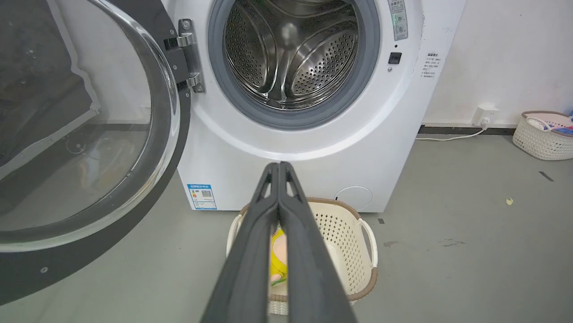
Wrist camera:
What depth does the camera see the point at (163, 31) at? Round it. The depth is 0.35 m.
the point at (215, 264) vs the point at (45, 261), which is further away Probably the point at (215, 264).
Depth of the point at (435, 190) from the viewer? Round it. I'd say 0.80 m.
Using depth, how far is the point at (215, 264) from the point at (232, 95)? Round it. It's about 0.44 m.
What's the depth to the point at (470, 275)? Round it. 0.55 m or so.
